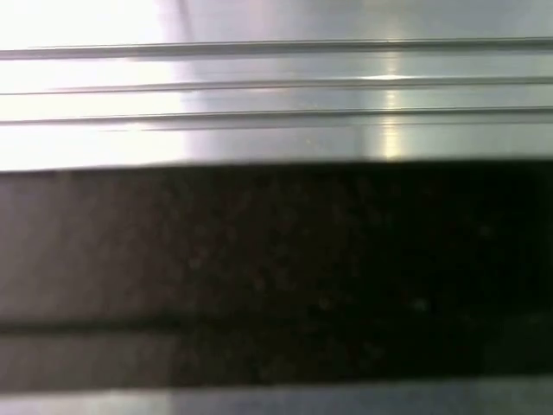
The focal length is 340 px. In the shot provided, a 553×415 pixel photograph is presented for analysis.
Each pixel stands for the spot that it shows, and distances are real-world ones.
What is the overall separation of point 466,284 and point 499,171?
0.212 ft

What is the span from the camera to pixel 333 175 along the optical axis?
18.3 centimetres

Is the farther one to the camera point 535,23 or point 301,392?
point 535,23

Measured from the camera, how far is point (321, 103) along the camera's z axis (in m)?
0.192

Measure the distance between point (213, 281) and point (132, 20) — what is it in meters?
0.150

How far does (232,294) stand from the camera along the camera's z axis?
172mm

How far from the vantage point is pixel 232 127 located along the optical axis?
189 millimetres

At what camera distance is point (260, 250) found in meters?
0.175

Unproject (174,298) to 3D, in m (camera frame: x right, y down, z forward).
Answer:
(-0.051, 0.044, 0.172)

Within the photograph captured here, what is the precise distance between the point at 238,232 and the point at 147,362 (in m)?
0.079

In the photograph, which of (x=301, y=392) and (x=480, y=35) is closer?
(x=301, y=392)

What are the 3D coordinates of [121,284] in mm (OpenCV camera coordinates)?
(-79, 38, 174)

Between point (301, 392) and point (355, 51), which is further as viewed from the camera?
point (355, 51)

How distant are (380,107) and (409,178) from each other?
44mm

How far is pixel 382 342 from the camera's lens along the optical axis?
17.1 cm

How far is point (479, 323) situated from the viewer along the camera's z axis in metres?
0.173

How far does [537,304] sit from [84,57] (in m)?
0.277

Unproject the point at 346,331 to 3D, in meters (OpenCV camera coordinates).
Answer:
(0.035, 0.060, 0.170)

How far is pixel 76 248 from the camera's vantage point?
17.6 centimetres

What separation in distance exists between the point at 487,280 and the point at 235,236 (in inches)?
5.21

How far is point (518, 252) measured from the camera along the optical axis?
0.177 metres
